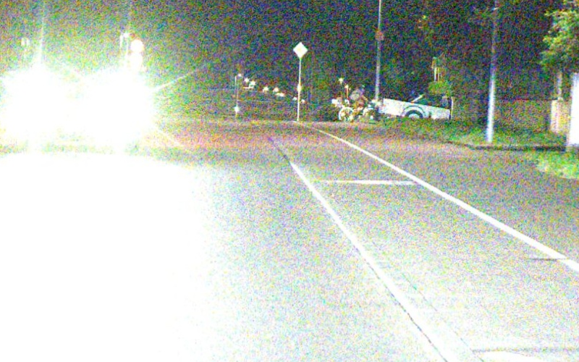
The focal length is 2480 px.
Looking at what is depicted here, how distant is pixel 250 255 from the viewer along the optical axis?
67.1 ft

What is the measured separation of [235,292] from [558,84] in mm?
43553

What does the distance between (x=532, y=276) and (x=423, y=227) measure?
5830 millimetres

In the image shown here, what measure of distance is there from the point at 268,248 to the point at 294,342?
7.40 metres

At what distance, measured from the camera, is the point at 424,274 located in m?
18.6

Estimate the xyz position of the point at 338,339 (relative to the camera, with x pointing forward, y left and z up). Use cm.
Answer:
(1428, -28, -90)

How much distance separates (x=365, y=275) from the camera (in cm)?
1865

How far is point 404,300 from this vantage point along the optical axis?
1675cm

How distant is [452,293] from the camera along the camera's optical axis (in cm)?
1692

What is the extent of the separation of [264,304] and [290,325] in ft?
3.78

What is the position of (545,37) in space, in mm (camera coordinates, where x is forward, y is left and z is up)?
(59018, -6093, 3398)

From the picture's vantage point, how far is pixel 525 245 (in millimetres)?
21790

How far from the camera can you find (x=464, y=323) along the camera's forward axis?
14913 millimetres

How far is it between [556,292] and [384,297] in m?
1.20

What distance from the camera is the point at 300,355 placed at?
13286 mm

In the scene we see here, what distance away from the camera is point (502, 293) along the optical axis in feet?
55.8

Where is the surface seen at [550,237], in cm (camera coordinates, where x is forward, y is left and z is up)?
(2333, -245, -52)
